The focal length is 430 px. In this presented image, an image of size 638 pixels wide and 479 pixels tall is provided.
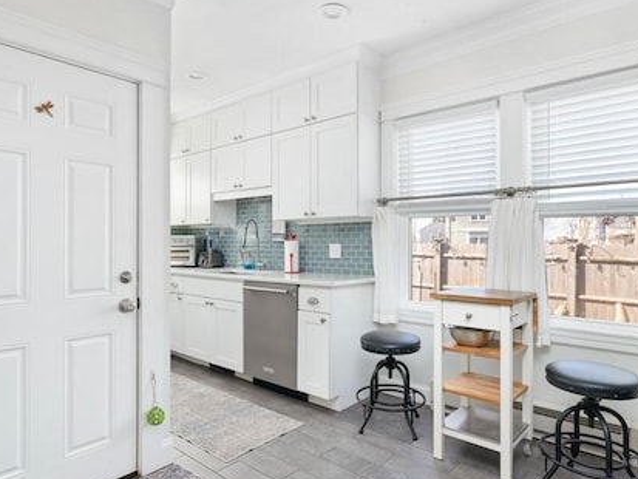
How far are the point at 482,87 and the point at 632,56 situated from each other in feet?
2.76

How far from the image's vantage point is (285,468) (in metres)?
2.31

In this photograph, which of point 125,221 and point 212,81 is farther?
point 212,81

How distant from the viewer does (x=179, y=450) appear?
253 centimetres

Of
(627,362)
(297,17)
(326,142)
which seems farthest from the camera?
(326,142)

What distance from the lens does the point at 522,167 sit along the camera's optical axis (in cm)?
279

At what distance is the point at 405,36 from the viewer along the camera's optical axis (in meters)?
3.11

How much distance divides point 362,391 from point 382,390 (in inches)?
12.5

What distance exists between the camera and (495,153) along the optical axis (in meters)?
2.97

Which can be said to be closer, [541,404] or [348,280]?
[541,404]

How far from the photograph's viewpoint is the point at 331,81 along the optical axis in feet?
11.3

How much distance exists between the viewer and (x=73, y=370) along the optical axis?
2023 millimetres

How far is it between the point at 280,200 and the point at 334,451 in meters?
2.14

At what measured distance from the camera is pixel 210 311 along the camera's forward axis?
3.95 m

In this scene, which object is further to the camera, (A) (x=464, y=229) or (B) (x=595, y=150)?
(A) (x=464, y=229)

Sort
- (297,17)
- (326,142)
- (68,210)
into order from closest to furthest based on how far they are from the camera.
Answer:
(68,210) < (297,17) < (326,142)

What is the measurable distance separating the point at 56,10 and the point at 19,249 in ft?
3.65

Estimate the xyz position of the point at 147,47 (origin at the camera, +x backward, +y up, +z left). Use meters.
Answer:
(-2.34, 1.03, 0.92)

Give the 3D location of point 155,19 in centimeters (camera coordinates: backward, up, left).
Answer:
(-239, 120, 89)

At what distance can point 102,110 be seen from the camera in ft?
7.12

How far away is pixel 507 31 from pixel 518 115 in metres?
0.56

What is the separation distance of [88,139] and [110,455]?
1.59 m

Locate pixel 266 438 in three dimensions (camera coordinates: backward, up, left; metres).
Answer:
(-2.68, -1.27, 0.33)
